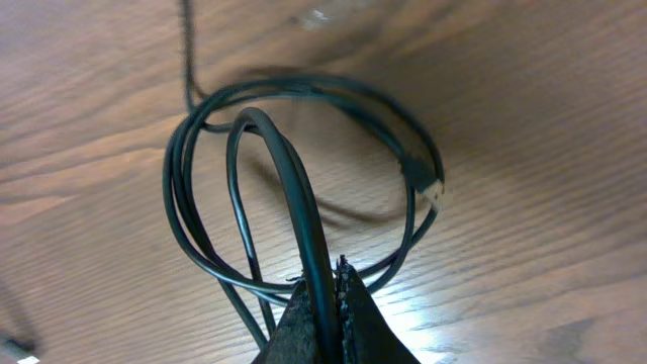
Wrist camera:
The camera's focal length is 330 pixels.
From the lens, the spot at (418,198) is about 20 cm away.
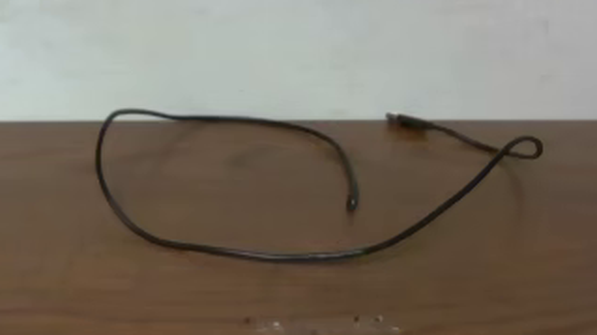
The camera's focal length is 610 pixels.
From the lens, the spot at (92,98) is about 58 cm away.
